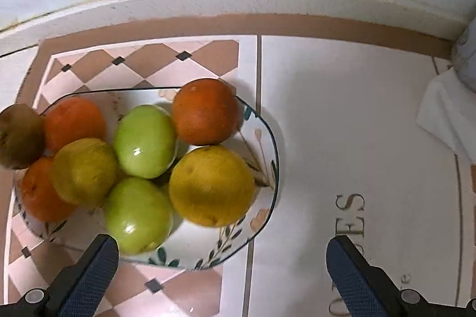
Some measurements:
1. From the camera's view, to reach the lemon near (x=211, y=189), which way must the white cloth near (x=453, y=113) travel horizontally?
left
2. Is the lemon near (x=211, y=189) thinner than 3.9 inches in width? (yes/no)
yes
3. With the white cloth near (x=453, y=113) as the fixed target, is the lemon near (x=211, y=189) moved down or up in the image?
up
